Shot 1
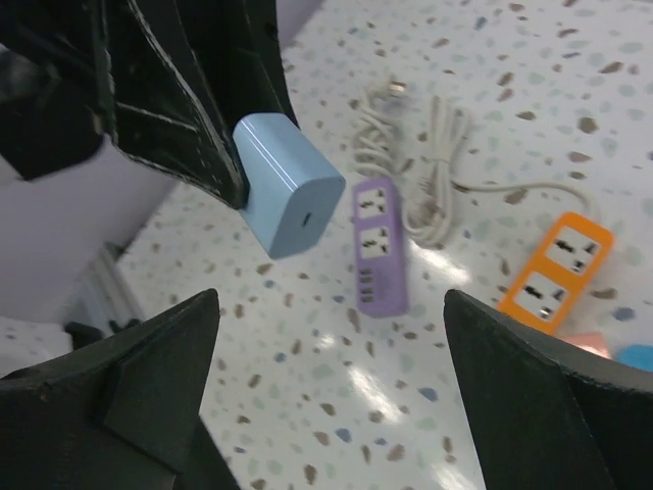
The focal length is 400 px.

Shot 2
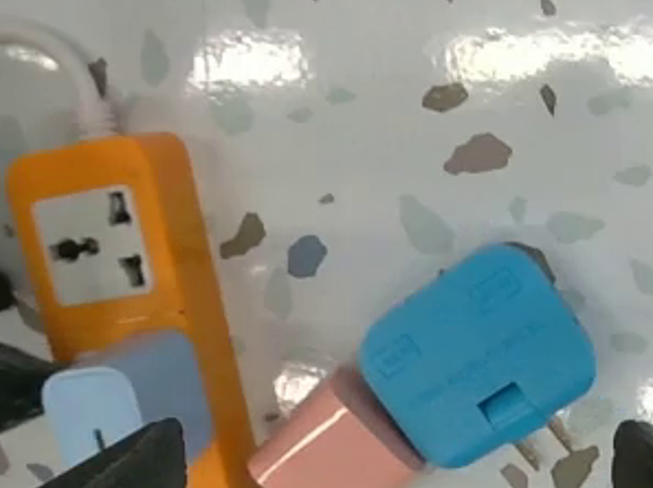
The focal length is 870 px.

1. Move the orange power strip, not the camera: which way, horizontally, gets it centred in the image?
right
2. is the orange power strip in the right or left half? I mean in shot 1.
right
